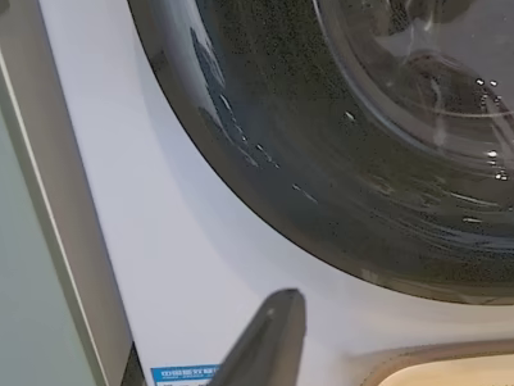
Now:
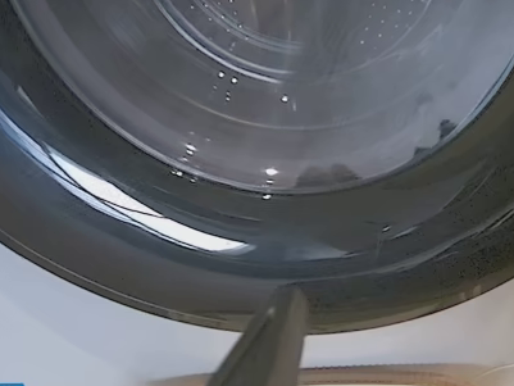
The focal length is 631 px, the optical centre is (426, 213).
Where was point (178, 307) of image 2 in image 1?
[420, 282]
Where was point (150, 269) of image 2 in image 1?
[401, 248]
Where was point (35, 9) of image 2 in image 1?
[322, 11]
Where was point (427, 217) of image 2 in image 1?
out of view
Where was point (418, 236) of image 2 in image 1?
out of view
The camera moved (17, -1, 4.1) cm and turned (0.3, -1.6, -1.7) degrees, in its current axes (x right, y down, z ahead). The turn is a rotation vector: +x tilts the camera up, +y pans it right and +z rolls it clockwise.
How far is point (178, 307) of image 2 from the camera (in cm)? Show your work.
In image 1: (420, 282)
Lens distortion: small
Corrected for the turn = (420, 282) rotated by (-0.3, 1.6, 1.7) degrees = (436, 285)
Parallax in x = 436 − 178 = 258 px
Pixels from centre = 436 − 426 = 10 px
Depth = (focal length × move right − pixels from centre × move ahead) / parallax = (631 × 17 − 10 × 4.1) / 258 = (10727 − 41) / 258 = 10686 / 258 = 41.4 cm
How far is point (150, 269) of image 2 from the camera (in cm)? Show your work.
In image 1: (401, 248)
Lens distortion: small
Corrected for the turn = (401, 248) rotated by (-0.3, 1.6, 1.7) degrees = (418, 251)
Parallax in x = 418 − 150 = 268 px
Pixels from centre = 418 − 426 = -8 px
Depth = (focal length × move right − pixels from centre × move ahead) / parallax = (631 × 17 − (-8) × 4.1) / 268 = (10727 − (-32.8)) / 268 = 10759.8 / 268 = 40.1 cm
